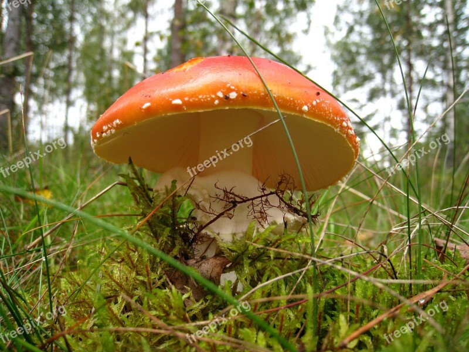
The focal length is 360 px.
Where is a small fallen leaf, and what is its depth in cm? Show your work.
Position in the image: (204, 270)
Edges: (177, 289), (227, 259)
Apparent size = √((227 − 177)² + (289 − 259)²) = 58 px
True size ≈ 2.5 cm
Depth = focal length × true size ÷ apparent size = 360 × 2.5 ÷ 58 = 15.5 cm
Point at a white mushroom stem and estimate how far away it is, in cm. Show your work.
Position in the image: (225, 177)
Edges: (223, 283), (224, 111)
Apparent size = √((224 − 223)² + (283 − 111)²) = 172 px
True size ≈ 8.0 cm
Depth = focal length × true size ÷ apparent size = 360 × 8.0 ÷ 172 = 16.7 cm
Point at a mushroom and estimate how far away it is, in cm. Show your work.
Position in the image: (222, 121)
Edges: (95, 124), (358, 140)
Apparent size = √((358 − 95)² + (140 − 124)²) = 263 px
True size ≈ 12.2 cm
Depth = focal length × true size ÷ apparent size = 360 × 12.2 ÷ 263 = 16.7 cm
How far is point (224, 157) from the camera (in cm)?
17.1
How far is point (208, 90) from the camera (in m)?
0.13
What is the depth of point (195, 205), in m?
0.17
